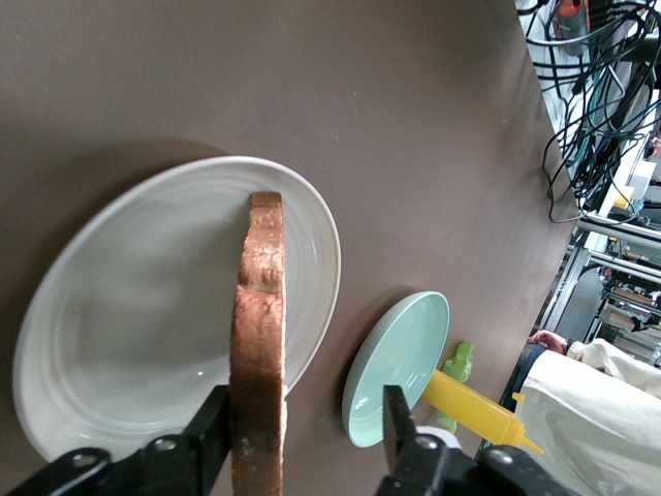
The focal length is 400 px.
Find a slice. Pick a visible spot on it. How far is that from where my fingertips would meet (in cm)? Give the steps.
Where the fingertips would meet: pixel (308, 403), depth ≈ 16.4 cm
Slice: pixel (260, 300), depth ≈ 14.8 cm
Forward = object depth - fingertip depth = 14.8 - 16.4 = -1.6 cm
Right of the fingertips ≈ -1.7 cm
Down from the fingertips ≈ -4.5 cm
Total distance = sqrt(forward^2 + right^2 + down^2) = sqrt((-1.6)^2 + (-1.7)^2 + (-4.5)^2) = 5.1 cm
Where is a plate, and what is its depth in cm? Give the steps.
Pixel: (122, 348)
Edge pixels: (15, 366), (337, 236)
Size in the image = sqrt((337 - 15)^2 + (366 - 236)^2) = 347 px
Physical size ≈ 18.9 cm
Distance from the camera = focal length * physical size / size in the image = 400 * 18.9 / 347 = 21.8 cm
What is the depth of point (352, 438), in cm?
43.7
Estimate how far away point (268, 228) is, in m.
0.187
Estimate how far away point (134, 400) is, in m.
0.232
